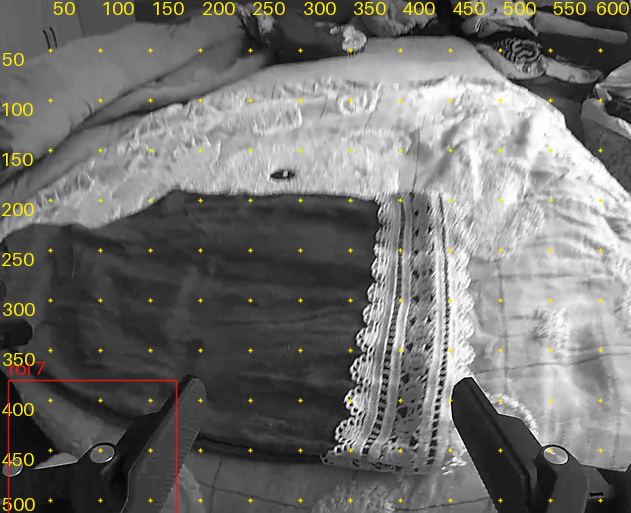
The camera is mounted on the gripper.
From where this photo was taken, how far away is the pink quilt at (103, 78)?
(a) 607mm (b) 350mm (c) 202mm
(a) 607mm
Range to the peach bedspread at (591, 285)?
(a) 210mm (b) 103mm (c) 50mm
(a) 210mm
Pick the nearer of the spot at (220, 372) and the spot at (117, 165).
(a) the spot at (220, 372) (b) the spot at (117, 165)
(a) the spot at (220, 372)
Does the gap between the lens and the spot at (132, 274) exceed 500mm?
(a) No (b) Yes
(a) No
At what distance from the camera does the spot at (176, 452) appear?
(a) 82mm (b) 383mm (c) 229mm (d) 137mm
(a) 82mm
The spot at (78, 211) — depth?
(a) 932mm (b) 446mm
(b) 446mm
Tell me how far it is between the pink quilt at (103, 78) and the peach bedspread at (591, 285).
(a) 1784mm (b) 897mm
(b) 897mm
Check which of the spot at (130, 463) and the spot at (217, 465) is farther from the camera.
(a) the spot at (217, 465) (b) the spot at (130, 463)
(a) the spot at (217, 465)
